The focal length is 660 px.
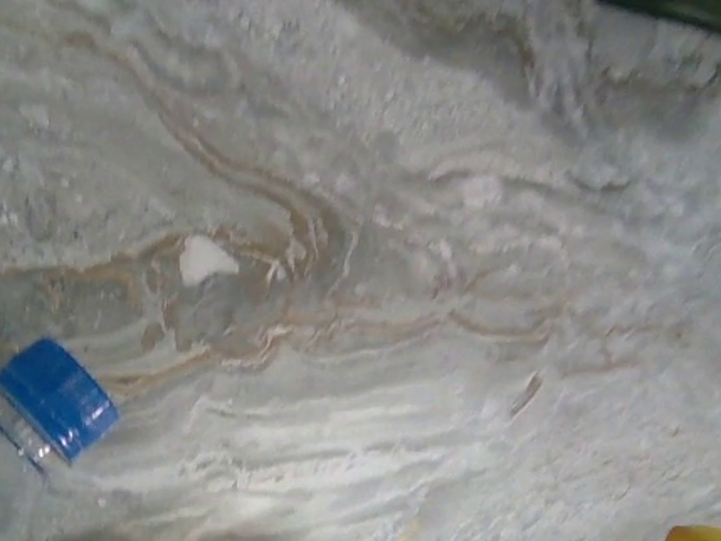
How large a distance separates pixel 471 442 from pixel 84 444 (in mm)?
156

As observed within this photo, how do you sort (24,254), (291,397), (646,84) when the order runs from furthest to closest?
(646,84) → (291,397) → (24,254)

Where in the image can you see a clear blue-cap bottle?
(46, 404)

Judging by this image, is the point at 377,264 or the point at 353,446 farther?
the point at 377,264

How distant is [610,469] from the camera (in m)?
0.295

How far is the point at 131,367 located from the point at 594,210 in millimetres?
232

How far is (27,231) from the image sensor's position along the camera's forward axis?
211mm

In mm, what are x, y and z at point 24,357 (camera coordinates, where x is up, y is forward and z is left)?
(-23, 169, 90)

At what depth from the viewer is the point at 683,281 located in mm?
349

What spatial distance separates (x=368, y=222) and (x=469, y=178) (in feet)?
0.192

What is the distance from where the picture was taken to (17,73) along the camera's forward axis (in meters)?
0.223

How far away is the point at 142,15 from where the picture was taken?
25.0cm

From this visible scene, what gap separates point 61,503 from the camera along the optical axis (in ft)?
0.637

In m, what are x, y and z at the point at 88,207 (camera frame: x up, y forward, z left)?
(0.022, 0.222, 0.094)

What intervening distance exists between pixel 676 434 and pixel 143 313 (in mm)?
253

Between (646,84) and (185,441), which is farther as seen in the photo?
(646,84)

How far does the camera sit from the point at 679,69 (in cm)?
39.3

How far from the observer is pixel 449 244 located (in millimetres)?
288
